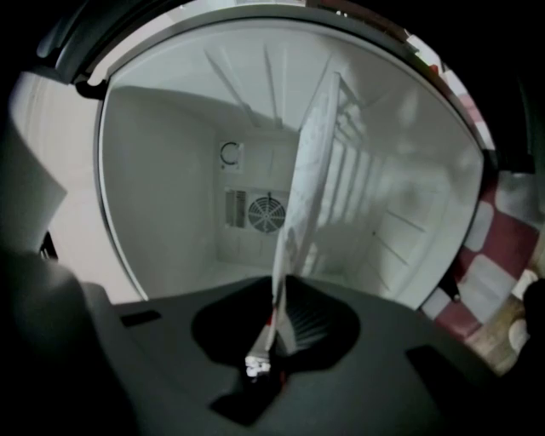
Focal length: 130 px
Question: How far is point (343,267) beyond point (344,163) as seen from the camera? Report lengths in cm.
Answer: About 8.7 cm.

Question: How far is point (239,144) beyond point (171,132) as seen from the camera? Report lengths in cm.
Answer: About 10.8 cm.

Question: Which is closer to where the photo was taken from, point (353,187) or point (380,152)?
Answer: Point (380,152) is closer.

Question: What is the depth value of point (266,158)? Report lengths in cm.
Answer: 24.3 cm.

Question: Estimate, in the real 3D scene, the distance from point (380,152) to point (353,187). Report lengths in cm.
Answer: Estimated: 9.3 cm.

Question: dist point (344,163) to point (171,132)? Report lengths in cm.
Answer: Close to 30.3 cm.

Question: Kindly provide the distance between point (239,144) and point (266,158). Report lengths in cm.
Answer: They're about 6.2 cm apart.

